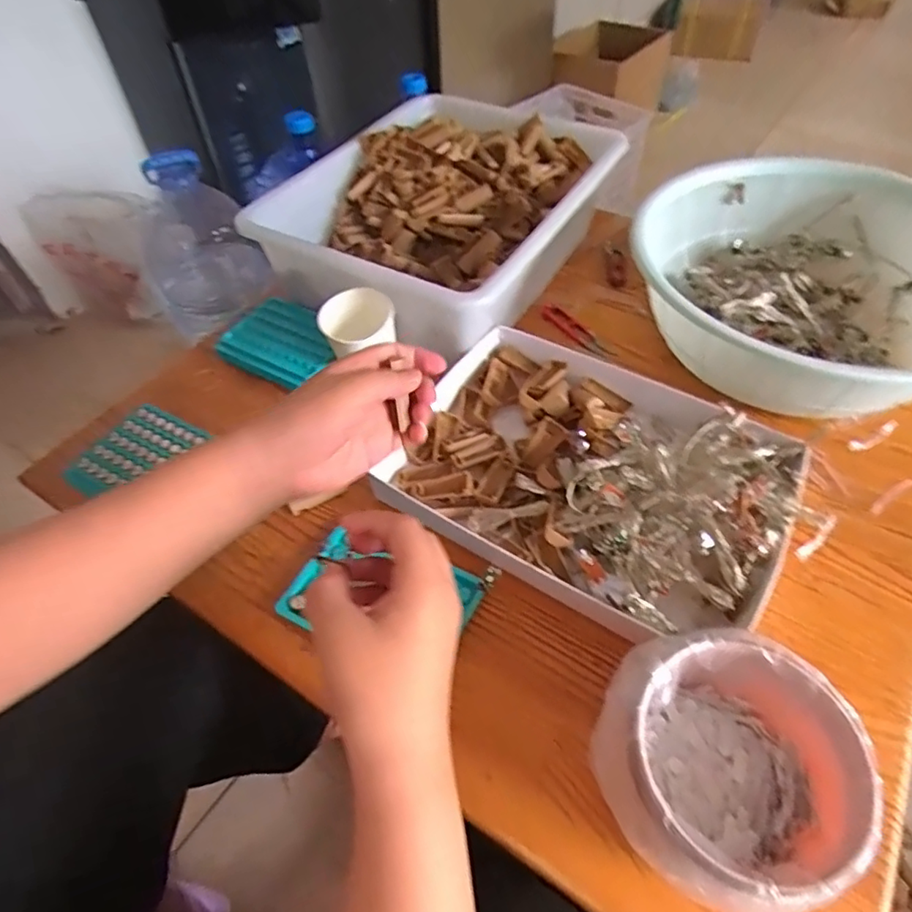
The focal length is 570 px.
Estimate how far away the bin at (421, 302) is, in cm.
65.3
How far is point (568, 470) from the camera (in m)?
0.440
